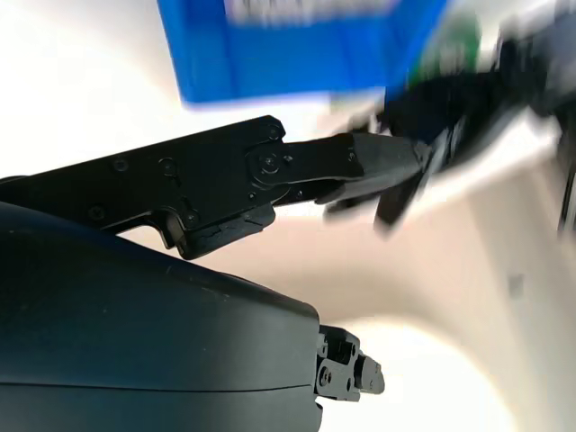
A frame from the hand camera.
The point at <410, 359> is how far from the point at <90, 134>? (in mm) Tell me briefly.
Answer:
They're about 505 millimeters apart.
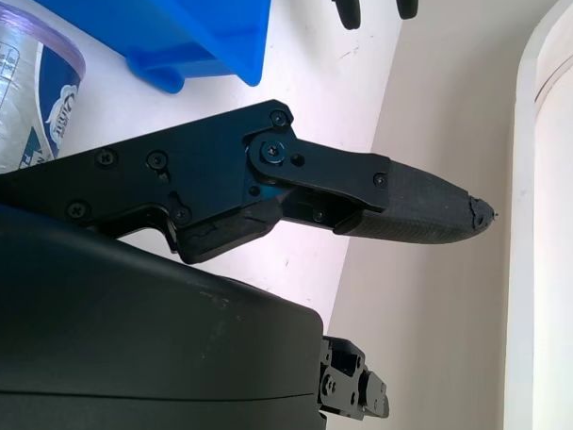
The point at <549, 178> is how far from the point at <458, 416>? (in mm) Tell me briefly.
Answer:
They're about 425 millimeters apart.
